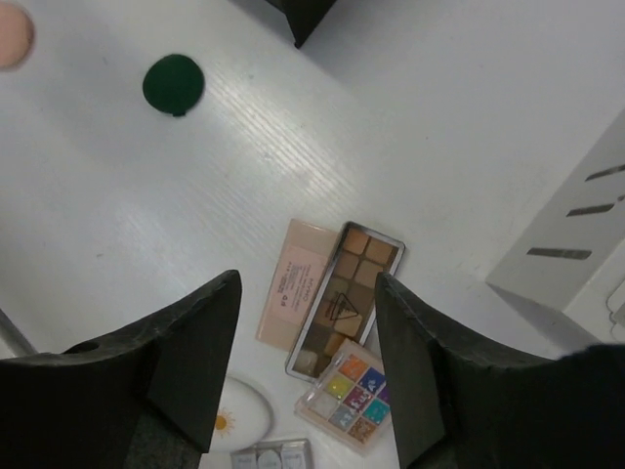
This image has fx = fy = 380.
Horizontal alignment with the oval compact requires moving which way, left or right? Left, no doubt.
Whether the brown palette at 347,298 is to the gripper's right. Yes
The colourful palette at 352,391 is to the right of the end effector, true? Yes
Along the gripper's forward direction, how far do the fingertips have left to the brown palette at 347,298? Still 2.8 in.
Along the approach direction, how far must the gripper still advance to reach the colourful palette at 352,391? Approximately 0.6 in.
